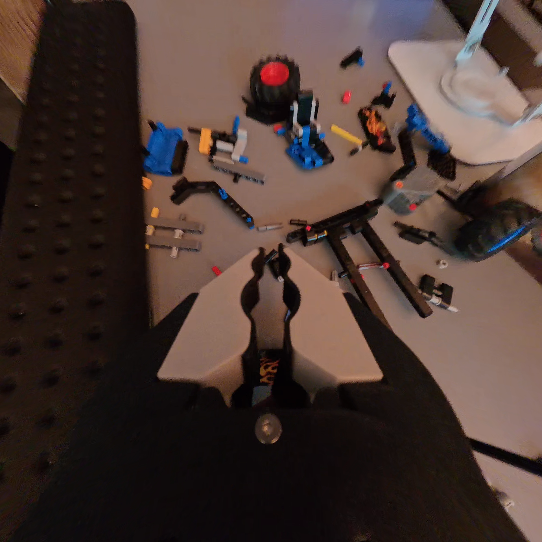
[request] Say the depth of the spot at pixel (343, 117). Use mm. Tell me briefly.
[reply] Roughly 274mm from the viewpoint.
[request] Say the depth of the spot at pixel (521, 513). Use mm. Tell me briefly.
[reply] Roughly 154mm from the viewpoint.
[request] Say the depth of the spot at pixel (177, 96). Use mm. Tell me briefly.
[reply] Roughly 256mm from the viewpoint.
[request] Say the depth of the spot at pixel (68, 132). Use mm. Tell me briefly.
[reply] Roughly 198mm from the viewpoint.
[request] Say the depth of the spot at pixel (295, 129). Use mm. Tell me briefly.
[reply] Roughly 231mm from the viewpoint.
